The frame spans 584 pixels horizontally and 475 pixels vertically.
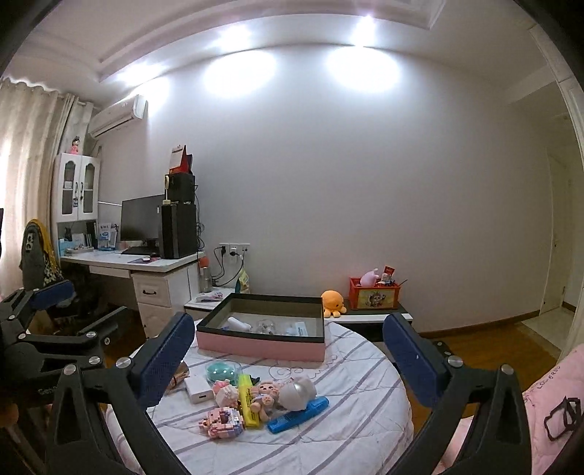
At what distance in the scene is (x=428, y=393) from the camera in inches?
2.45

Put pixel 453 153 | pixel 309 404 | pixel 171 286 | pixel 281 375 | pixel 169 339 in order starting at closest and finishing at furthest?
pixel 169 339 < pixel 309 404 < pixel 281 375 < pixel 171 286 < pixel 453 153

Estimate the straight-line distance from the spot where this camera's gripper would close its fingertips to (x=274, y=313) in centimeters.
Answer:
53.4

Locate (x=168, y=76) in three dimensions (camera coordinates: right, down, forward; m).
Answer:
(-1.186, -1.740, 1.513)

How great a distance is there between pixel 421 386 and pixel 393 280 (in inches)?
60.83

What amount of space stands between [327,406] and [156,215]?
169.3 centimetres

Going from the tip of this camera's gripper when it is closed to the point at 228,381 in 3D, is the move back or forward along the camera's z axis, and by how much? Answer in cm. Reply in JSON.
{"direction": "forward", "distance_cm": 18.1}

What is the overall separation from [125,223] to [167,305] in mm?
949

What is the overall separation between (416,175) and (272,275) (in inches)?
52.07

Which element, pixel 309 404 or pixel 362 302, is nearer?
pixel 309 404

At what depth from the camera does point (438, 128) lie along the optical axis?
1334 millimetres

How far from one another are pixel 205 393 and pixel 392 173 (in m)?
1.66

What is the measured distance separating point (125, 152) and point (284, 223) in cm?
178.8

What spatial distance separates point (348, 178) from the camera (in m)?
1.49

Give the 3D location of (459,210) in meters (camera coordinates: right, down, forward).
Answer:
(1.390, -0.320, 1.407)

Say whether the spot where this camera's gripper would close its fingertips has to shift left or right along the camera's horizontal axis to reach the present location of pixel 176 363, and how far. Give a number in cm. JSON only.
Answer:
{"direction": "left", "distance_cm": 5.2}

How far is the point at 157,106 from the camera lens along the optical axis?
156.5 centimetres

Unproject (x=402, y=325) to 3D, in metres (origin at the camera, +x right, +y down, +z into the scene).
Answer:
(0.055, 0.036, 0.095)

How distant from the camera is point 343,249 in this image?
5.107 ft

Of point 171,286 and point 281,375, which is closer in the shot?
point 281,375

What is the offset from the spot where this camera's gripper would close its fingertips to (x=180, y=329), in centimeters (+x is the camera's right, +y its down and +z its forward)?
(-5.1, 0.1, -3.7)

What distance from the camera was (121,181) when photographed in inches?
67.01

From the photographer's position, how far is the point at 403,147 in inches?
55.35

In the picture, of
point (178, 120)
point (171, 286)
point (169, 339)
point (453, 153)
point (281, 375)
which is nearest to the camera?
point (169, 339)

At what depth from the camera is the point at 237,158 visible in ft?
5.10

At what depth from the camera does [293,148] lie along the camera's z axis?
59.13 inches

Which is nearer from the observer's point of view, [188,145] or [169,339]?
[169,339]
